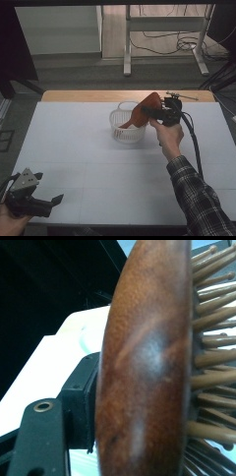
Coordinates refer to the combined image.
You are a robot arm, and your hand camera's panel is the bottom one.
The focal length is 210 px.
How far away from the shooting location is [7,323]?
1.173 metres

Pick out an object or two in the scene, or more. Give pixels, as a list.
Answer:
- brush (146,368)

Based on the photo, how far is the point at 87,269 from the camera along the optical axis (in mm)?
1419

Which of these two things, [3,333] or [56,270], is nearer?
[3,333]

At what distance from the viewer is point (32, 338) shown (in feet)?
4.247

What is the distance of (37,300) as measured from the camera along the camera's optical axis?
1.292 metres

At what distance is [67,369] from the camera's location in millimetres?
409

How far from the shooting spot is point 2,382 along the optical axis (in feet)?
3.874

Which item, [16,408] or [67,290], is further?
[67,290]

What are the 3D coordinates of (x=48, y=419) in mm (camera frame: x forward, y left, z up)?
(72, 22, -20)

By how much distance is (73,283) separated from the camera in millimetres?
1448

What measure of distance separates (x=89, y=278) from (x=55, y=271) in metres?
0.234

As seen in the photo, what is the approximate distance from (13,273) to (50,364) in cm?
94.6

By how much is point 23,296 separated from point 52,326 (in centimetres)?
23.9

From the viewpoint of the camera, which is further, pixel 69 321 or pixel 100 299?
pixel 100 299

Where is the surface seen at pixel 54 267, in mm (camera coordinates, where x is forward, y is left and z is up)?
(1343, 384, 558)

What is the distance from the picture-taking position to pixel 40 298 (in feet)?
4.277

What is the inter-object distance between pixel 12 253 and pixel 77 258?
0.366 m
